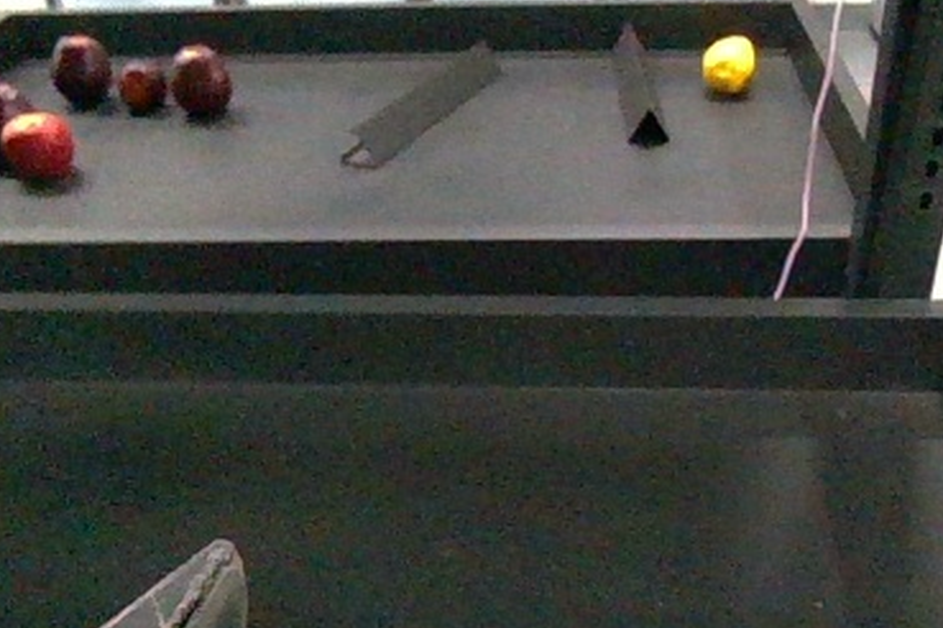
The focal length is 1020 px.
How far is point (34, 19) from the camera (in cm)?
150.5
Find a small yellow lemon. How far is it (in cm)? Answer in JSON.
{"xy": [727, 59], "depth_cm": 132.0}
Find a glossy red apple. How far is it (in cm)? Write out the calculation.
Position in the image: (42, 149)
Edges: (38, 113), (38, 179)
Span in pixels = 179 - 113 = 66 px
Physical span ≈ 7.7 cm
Depth = focal length × physical span / span in pixels = 1020 × 7.7 / 66 = 119.0 cm
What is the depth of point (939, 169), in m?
0.745
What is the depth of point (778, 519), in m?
0.689
